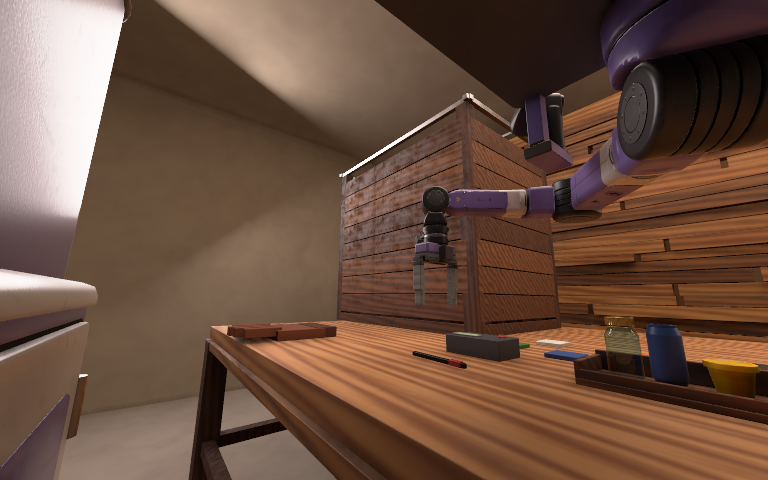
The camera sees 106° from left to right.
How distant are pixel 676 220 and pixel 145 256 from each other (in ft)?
14.083

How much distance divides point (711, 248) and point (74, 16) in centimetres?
281.8

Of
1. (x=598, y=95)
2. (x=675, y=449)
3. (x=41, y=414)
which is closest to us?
(x=41, y=414)

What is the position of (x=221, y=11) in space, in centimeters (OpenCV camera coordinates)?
(-119.5, -168.1, 213.8)

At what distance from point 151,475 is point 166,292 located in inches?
64.25

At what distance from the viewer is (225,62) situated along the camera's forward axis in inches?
102.61

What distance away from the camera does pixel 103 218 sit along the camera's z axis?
8.378 ft

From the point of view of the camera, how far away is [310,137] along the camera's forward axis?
12.522 ft

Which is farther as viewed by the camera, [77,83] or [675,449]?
[675,449]

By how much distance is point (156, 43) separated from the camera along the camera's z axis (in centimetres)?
241.9

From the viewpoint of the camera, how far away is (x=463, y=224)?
1.249 metres

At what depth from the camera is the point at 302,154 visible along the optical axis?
3832 mm

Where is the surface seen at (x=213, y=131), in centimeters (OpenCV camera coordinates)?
(-188.0, -119.7, 320.5)

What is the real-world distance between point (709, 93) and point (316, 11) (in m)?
2.519

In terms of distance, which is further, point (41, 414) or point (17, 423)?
point (41, 414)

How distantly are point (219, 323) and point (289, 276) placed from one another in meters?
0.860

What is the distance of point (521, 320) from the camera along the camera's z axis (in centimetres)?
143.8

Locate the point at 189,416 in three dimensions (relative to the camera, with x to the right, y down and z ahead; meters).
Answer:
(-1.552, 1.408, 2.319)

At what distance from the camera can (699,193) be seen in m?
1.912

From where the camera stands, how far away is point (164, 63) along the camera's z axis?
262.7 cm

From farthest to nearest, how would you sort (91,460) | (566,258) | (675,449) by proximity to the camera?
(566,258), (91,460), (675,449)

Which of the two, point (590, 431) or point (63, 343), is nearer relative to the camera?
point (63, 343)

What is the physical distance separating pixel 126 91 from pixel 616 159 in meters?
3.886
